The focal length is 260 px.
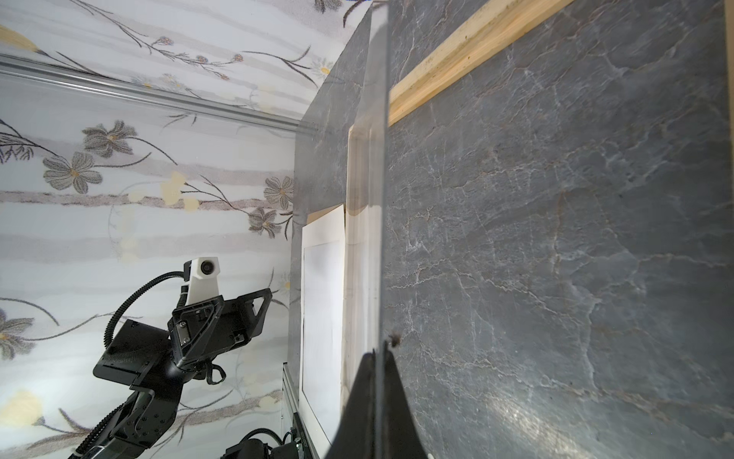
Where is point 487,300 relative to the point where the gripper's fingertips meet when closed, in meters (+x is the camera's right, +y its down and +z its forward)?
(0.076, 0.001, 0.081)

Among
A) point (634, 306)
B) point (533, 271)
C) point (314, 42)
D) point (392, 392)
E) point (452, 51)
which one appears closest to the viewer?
point (392, 392)

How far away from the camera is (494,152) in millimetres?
176

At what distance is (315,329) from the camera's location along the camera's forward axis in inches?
20.79

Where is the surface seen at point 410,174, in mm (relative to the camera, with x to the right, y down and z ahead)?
(34, -43, 261)

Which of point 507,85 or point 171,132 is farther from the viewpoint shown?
point 171,132

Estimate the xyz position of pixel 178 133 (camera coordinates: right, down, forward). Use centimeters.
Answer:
(-55.4, -22.6, 72.1)

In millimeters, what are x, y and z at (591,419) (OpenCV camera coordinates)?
(102, 89, 123)

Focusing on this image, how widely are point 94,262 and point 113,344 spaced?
443 millimetres

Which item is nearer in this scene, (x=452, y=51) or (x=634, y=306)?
(x=634, y=306)

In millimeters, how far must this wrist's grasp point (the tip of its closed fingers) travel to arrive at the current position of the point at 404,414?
31

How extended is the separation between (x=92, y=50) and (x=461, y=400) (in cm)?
87.3

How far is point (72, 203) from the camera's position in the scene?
0.623m

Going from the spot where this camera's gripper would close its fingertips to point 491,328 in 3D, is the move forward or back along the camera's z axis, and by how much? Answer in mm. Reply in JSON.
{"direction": "forward", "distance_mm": 78}

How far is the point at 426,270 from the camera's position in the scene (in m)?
0.234

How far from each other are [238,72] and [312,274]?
0.473 meters

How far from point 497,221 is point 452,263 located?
0.050m

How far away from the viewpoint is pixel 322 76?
599 mm

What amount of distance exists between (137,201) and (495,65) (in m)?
0.872

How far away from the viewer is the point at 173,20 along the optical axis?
46.3 centimetres

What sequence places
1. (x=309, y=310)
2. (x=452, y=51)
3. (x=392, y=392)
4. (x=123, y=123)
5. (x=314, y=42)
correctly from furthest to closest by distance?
1. (x=123, y=123)
2. (x=309, y=310)
3. (x=314, y=42)
4. (x=452, y=51)
5. (x=392, y=392)

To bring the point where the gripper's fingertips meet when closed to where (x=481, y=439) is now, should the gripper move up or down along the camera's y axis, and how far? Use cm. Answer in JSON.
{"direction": "down", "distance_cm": 8.9}

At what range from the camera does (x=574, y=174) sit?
0.133m

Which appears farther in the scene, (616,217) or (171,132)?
(171,132)

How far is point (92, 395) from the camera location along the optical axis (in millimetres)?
635

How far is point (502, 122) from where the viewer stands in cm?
17.1

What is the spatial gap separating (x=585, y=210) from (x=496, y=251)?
0.181ft
